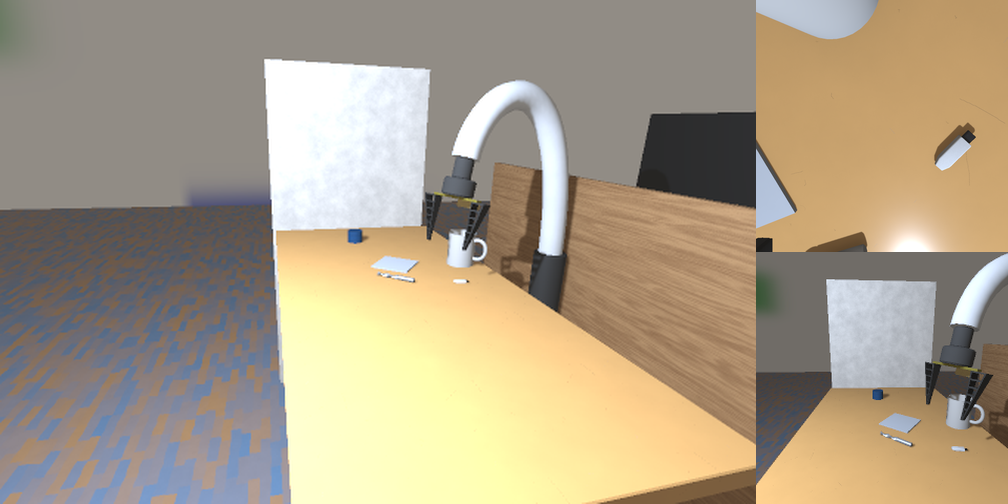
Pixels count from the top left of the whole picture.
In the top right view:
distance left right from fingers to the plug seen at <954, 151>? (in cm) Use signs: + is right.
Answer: 5
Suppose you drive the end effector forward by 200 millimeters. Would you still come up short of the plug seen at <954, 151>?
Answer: No.
